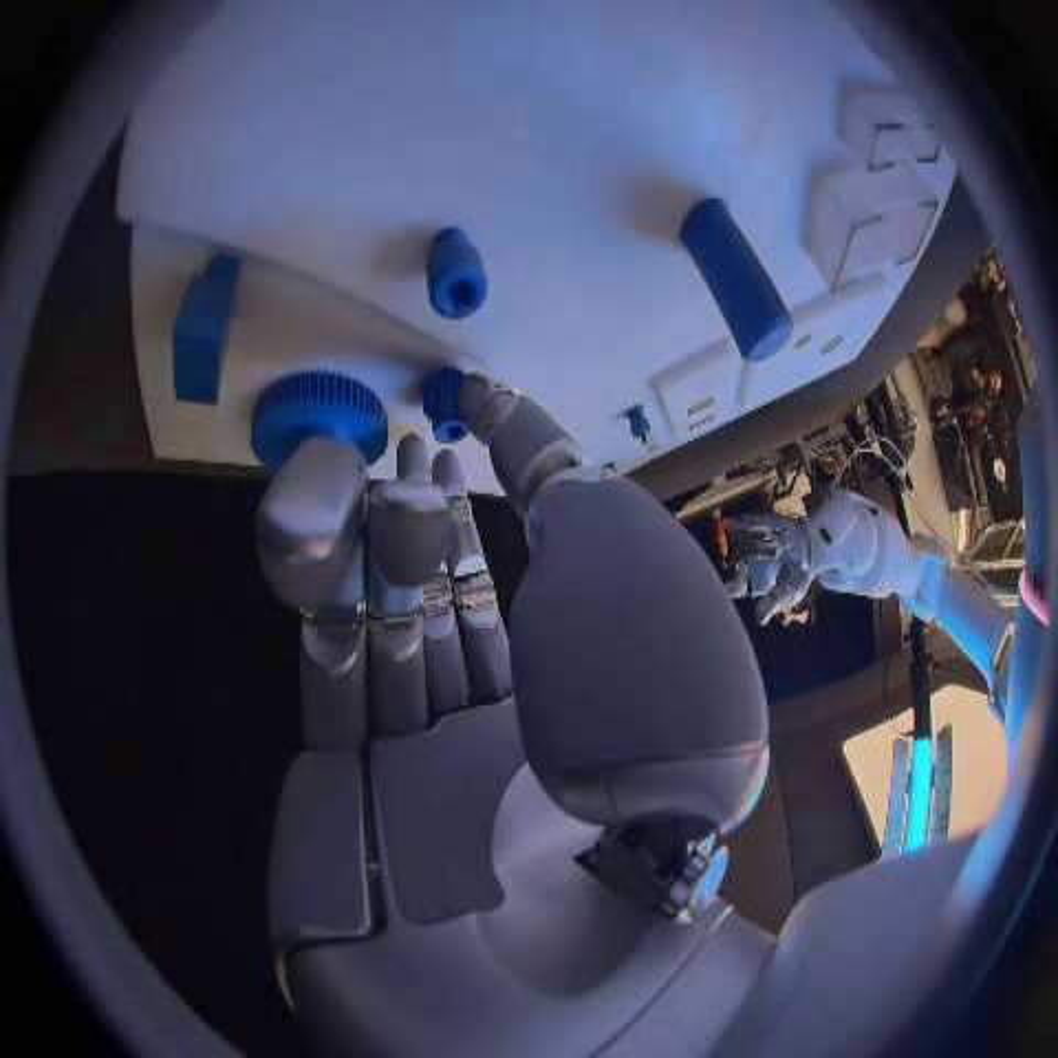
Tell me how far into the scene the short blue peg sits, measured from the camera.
About 5.0 centimetres.
